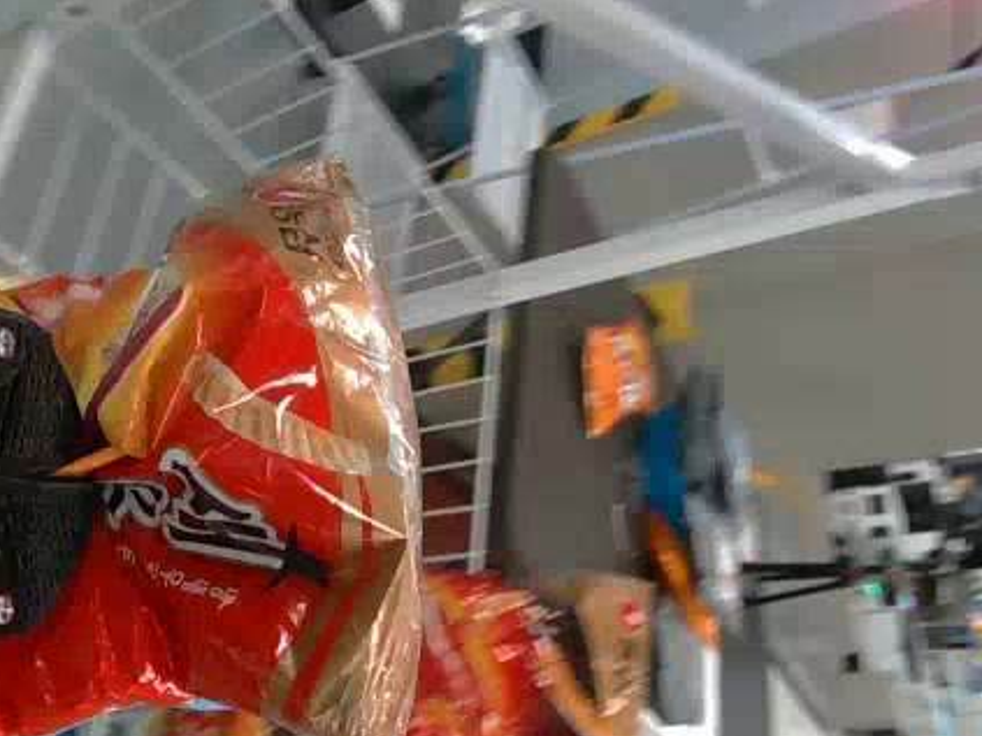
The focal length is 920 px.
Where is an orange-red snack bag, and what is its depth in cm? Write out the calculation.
Pixel: (618, 370)
Edge pixels: (619, 323), (619, 423)
Apparent size = 423 - 323 = 100 px
Real size ≈ 16.5 cm
Distance = focal length × real size / apparent size = 920 × 16.5 / 100 = 151.8 cm
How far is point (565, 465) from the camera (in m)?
1.31
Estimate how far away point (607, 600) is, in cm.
38.5
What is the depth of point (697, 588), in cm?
152.2
